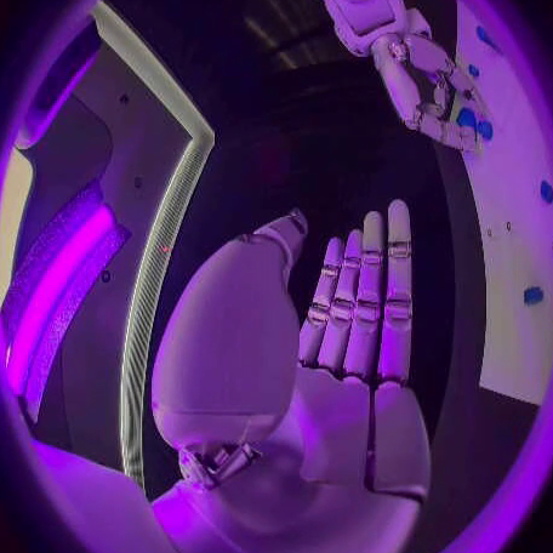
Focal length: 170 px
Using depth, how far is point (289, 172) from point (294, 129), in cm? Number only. 34.5
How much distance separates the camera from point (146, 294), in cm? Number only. 102.4
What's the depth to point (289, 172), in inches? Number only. 33.7
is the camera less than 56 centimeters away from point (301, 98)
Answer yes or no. no
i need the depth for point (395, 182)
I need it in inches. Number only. 22.3
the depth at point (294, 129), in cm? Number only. 93.6
